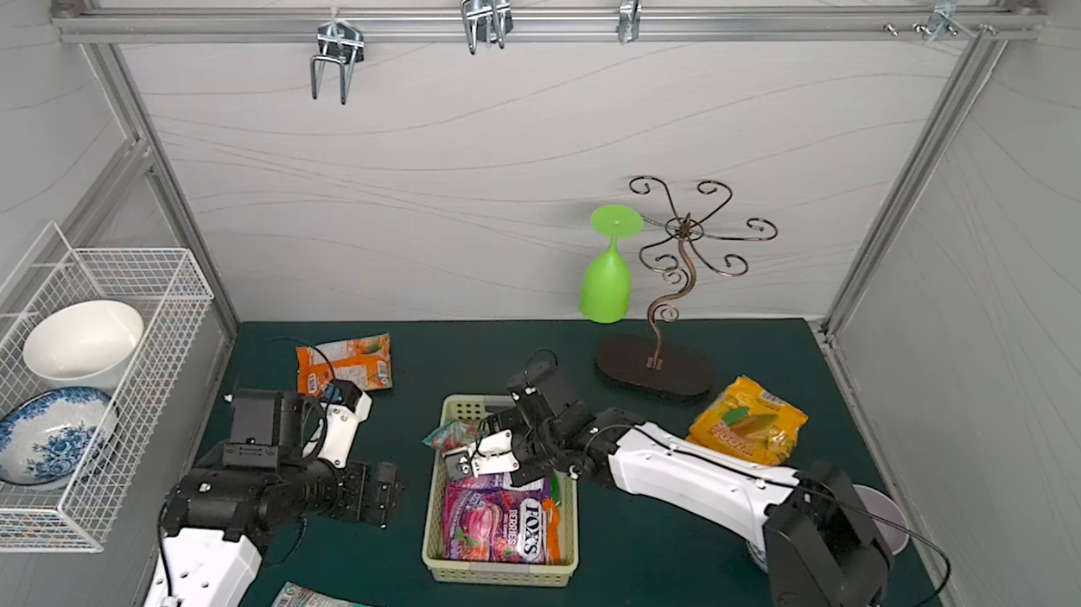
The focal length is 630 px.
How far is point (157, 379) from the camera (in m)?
0.699
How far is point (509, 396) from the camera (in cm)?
72.0
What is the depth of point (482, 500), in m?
0.937
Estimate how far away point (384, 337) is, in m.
1.207
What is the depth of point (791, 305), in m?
1.268
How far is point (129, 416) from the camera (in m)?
0.644
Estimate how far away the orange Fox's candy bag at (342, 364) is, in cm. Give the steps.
Actual span ≈ 17.5 cm
Opposite edges: (294, 368), (391, 360)
Span in the image = √((391 − 294)² + (368 − 360)²) = 97 px
Distance = focal length × actual span ÷ span in the image = 630 × 17.5 ÷ 97 = 113.7 cm
